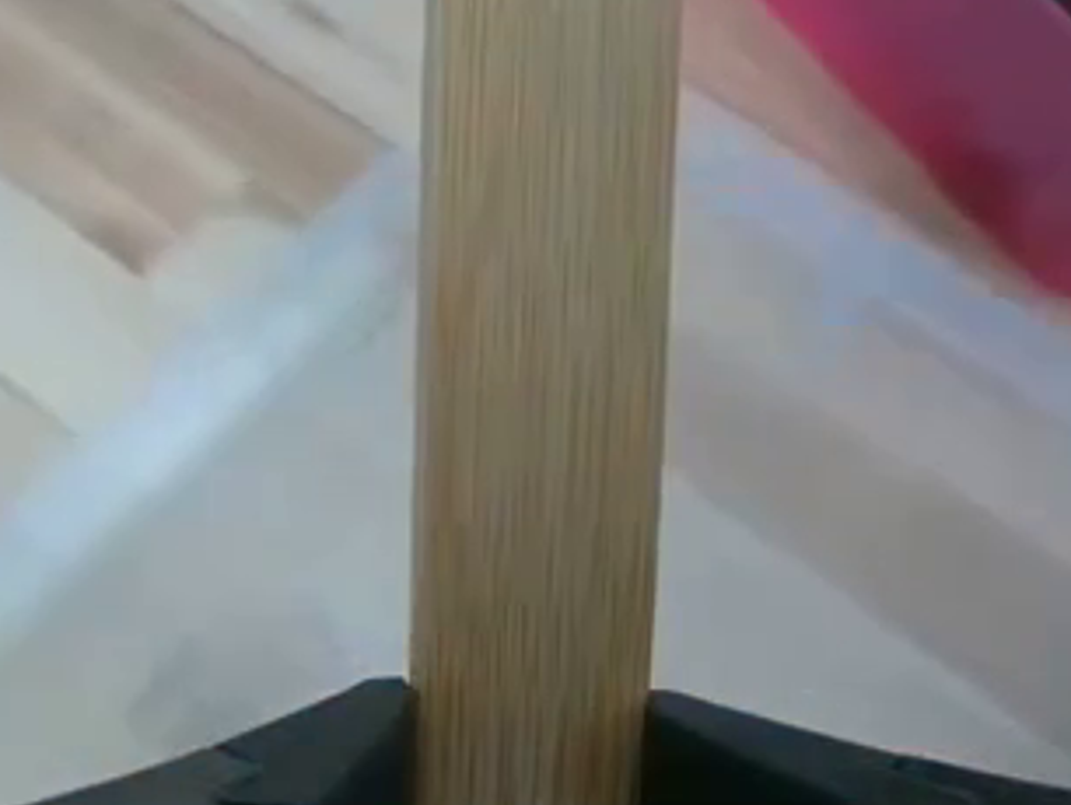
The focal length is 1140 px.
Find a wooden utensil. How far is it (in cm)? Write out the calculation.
Location: (537, 432)
Edge pixels: (416, 531), (657, 539)
Apparent size = sqrt((657 - 416)**2 + (539 - 531)**2) = 241 px
True size ~ 2.1 cm
Depth = focal length * true size / apparent size = 1140 * 2.1 / 241 = 9.9 cm
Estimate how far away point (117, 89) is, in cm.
32.6
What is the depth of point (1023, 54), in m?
0.281
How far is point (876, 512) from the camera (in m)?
0.284
